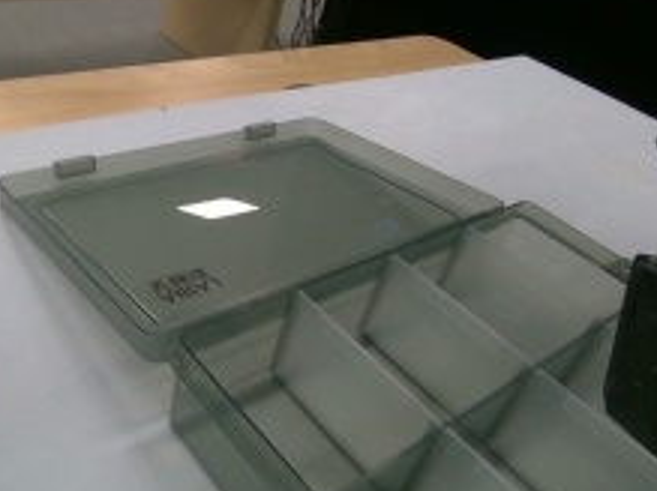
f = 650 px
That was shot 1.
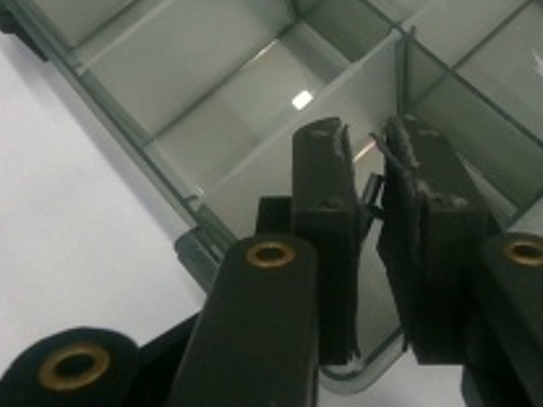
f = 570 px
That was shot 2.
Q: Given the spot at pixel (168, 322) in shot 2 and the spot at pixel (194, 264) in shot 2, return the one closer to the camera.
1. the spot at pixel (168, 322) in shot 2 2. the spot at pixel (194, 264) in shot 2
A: 2.
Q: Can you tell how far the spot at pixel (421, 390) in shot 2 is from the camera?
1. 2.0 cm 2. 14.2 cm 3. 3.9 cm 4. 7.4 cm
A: 2.
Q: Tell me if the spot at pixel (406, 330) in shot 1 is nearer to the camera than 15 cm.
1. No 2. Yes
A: 1.
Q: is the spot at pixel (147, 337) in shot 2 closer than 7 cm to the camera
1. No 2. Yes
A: 1.
